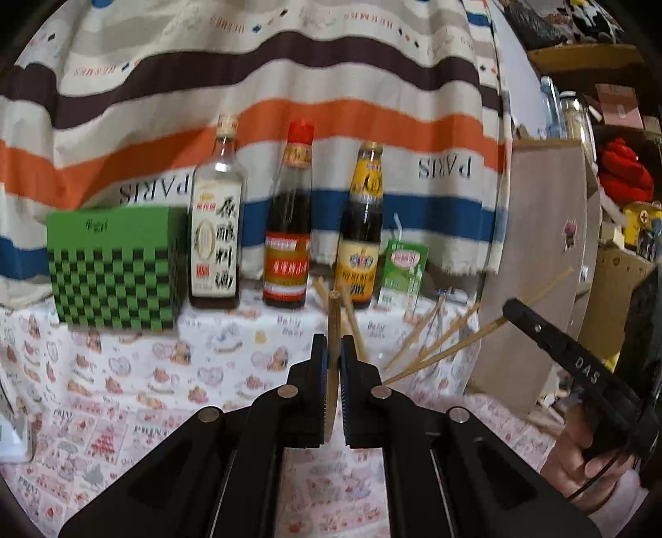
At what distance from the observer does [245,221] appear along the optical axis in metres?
0.32

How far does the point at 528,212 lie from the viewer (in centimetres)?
34.0

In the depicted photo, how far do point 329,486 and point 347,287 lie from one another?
0.870 feet

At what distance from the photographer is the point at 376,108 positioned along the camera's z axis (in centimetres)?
32.0

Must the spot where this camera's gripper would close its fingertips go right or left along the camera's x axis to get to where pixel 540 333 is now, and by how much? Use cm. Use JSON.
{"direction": "right", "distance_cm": 15.5}

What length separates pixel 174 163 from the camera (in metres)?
0.30

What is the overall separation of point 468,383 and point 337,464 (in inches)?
14.11

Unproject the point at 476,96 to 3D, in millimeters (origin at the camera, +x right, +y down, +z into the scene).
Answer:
(247, -301, 292)

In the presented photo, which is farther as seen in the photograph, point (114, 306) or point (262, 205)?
point (262, 205)

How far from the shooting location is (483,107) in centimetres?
33.5

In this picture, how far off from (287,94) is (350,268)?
270mm

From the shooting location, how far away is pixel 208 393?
0.29m

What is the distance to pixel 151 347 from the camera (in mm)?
248

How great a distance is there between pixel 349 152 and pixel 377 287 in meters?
0.23

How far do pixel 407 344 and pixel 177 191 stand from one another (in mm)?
415

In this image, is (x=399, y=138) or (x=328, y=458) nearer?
(x=328, y=458)

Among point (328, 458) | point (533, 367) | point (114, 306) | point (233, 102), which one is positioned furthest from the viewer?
point (533, 367)

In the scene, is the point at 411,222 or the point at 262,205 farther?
the point at 411,222

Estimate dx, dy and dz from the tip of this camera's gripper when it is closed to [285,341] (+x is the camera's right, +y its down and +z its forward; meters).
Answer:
(-0.057, 0.050, 0.189)

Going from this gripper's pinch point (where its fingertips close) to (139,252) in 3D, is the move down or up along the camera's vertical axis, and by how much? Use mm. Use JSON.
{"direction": "up", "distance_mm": 58}

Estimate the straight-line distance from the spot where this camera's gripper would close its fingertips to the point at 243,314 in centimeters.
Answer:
20.9

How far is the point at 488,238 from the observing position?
0.41 metres

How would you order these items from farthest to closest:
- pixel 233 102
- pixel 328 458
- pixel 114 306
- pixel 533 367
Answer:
pixel 533 367 → pixel 233 102 → pixel 328 458 → pixel 114 306

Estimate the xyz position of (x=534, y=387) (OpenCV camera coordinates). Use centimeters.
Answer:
(36.9, 20.1, 31.2)

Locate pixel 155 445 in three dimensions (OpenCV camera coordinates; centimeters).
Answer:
(-21.5, 20.8, 20.5)

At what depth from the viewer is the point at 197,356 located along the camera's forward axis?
278 mm

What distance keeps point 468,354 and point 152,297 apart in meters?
0.56
